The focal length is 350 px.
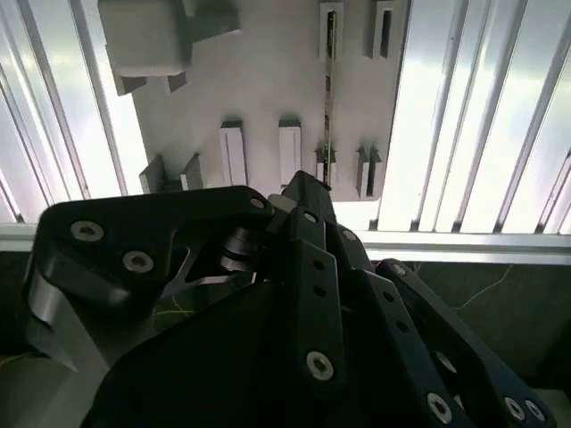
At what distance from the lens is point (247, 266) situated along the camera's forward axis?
0.373 ft

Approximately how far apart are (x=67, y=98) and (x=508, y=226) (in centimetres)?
41.6

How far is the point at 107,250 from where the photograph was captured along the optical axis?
7.2 centimetres

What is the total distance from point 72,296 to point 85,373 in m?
0.016

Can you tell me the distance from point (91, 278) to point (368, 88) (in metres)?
0.253

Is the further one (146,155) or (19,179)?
(19,179)

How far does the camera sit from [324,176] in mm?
290

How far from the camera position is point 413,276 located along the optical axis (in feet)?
0.406

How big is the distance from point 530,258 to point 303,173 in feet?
1.021

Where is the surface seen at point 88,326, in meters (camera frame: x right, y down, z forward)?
(-0.038, 0.023, 0.069)

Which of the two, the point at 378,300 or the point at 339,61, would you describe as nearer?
the point at 378,300

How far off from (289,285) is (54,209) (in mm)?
55

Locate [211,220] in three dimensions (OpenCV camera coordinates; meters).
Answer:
(-0.020, 0.003, 0.099)

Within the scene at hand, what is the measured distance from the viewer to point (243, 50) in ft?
0.857

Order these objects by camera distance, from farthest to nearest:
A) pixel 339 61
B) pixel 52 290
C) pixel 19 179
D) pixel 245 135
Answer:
pixel 19 179
pixel 245 135
pixel 339 61
pixel 52 290

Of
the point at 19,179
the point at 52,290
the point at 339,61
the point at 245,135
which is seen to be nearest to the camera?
the point at 52,290

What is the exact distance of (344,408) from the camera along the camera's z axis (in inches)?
2.58

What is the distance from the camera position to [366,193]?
299 mm

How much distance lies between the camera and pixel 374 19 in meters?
0.243

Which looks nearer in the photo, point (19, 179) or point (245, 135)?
point (245, 135)

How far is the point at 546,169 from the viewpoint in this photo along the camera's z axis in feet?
1.007

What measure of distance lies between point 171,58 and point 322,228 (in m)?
0.089

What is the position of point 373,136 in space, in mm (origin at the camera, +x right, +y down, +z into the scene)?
(74, -62, 292)
